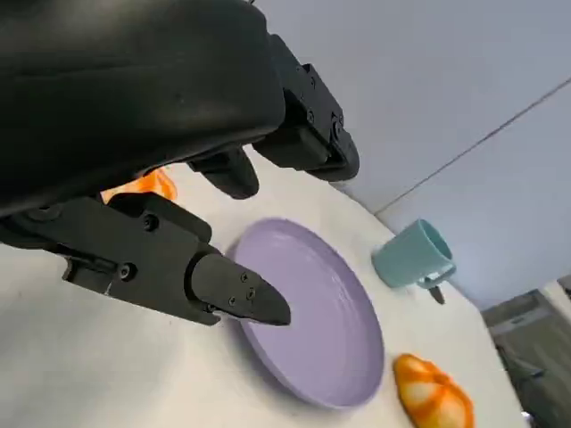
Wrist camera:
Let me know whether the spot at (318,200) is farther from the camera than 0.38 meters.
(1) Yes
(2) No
(1) Yes
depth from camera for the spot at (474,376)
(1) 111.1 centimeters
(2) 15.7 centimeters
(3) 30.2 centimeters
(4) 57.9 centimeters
(4) 57.9 centimeters
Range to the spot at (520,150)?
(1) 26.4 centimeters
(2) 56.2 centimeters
(2) 56.2 centimeters
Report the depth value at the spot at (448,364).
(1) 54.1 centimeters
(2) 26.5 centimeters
(1) 54.1 centimeters
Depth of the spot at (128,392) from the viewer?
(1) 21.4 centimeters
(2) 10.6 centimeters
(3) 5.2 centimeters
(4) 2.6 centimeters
(1) 21.4 centimeters
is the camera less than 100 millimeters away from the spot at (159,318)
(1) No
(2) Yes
(1) No
